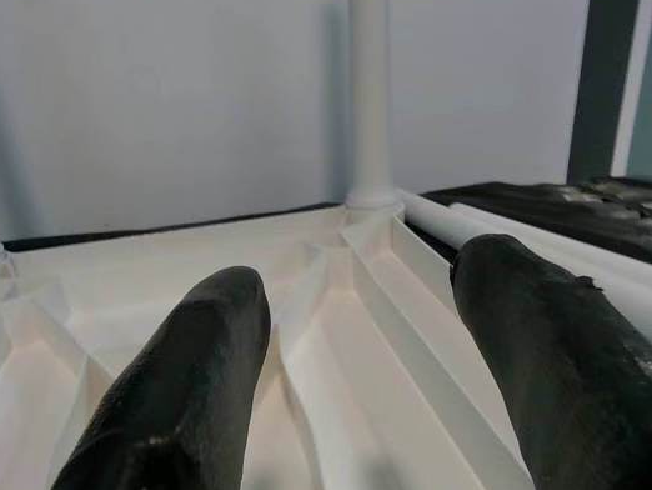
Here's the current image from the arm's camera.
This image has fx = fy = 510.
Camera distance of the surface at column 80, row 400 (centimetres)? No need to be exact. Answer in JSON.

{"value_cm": 26}

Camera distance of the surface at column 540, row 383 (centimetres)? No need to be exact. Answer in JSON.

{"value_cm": 7}

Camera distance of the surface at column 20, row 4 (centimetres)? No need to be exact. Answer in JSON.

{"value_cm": 50}

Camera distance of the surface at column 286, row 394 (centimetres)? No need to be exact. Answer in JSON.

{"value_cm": 26}

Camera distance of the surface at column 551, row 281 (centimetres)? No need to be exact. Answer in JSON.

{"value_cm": 8}

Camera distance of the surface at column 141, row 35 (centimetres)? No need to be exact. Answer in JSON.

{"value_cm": 53}

